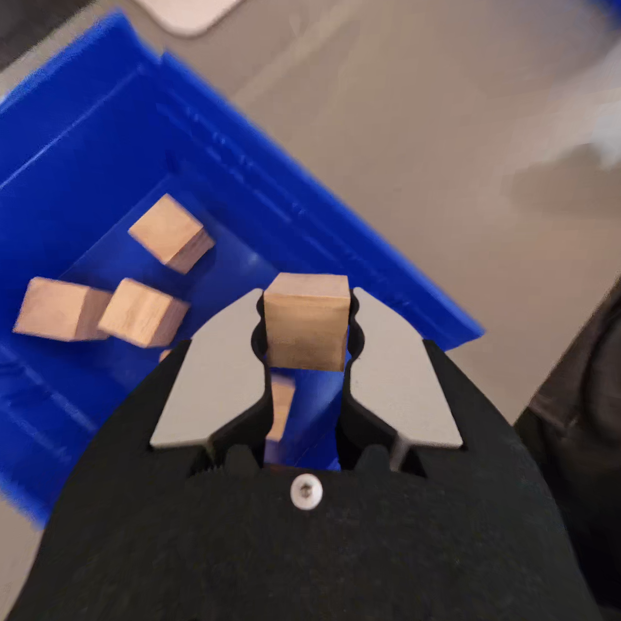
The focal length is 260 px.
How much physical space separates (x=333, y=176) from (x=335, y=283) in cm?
17.7

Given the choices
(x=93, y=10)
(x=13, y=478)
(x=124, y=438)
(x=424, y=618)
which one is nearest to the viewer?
(x=424, y=618)

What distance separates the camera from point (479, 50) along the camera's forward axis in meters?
0.286

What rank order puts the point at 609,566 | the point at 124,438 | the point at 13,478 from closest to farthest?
1. the point at 124,438
2. the point at 13,478
3. the point at 609,566

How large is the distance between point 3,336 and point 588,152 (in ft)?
1.845

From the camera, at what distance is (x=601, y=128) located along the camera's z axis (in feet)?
0.958

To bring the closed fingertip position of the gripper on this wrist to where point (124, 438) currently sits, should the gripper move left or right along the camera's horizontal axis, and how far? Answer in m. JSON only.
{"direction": "left", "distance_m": 0.043}

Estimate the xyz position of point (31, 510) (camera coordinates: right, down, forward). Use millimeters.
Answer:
(-129, 93, 121)

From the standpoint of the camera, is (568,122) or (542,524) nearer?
(542,524)

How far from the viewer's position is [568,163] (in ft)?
0.934

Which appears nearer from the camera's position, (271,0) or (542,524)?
(542,524)

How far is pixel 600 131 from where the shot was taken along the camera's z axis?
0.956ft

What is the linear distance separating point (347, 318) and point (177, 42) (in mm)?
335

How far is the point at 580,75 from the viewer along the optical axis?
29.5 cm

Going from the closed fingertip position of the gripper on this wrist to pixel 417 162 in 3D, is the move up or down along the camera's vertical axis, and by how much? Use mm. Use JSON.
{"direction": "up", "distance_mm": 143}

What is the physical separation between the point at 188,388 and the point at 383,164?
0.279m

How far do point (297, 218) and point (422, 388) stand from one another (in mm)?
148

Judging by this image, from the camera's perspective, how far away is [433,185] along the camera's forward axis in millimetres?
268

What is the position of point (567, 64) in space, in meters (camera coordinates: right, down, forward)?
(0.291, -0.278, 0.295)

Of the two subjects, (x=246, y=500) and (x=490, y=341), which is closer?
(x=246, y=500)

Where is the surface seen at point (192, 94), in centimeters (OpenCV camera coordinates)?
(-7.1, -13.0, 15.7)

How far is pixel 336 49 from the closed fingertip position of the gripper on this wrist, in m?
0.293

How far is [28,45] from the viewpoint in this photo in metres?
0.243

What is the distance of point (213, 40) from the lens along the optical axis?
26.0 centimetres

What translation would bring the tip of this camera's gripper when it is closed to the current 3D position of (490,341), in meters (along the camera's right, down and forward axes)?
(0.180, 0.040, 0.116)

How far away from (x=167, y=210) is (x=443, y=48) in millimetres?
338

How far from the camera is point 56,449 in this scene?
14.6cm
